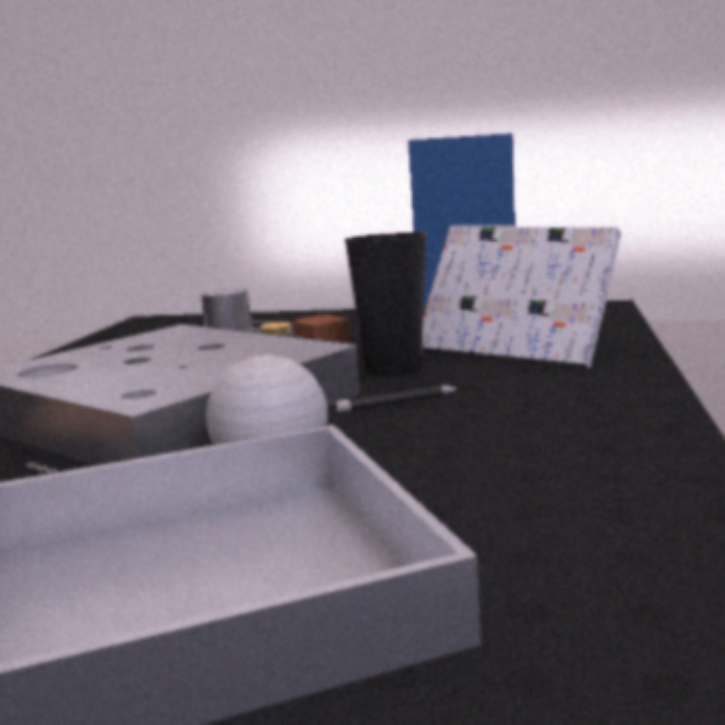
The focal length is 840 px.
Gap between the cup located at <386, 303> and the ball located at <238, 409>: 17 centimetres
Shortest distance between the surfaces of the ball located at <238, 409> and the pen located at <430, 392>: 8 centimetres
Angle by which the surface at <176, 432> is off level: 90°
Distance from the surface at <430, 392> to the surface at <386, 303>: 9 centimetres
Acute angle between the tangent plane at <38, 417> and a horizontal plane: 90°
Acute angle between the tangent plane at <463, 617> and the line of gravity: 0°
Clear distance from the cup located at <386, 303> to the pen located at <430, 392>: 7 centimetres
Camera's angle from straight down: 76°
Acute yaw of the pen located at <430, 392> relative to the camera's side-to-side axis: 17°
